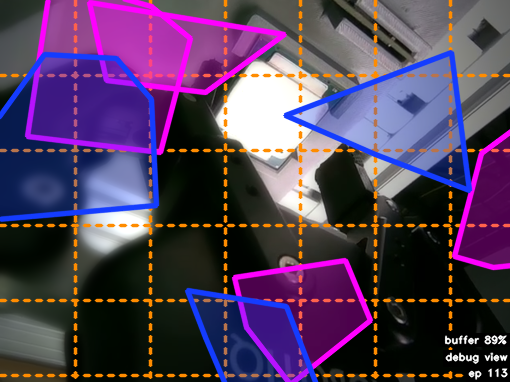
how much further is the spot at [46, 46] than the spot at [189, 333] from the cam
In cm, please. 8.1
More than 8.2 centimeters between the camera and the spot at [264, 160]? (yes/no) Yes.
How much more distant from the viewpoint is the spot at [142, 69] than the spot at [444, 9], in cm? 2.1
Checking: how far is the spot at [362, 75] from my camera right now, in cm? 14.9
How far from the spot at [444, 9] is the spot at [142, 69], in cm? 13.3
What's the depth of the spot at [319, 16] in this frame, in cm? 13.3
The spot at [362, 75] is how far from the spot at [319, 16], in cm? 3.4
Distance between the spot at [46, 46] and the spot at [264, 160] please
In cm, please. 11.2
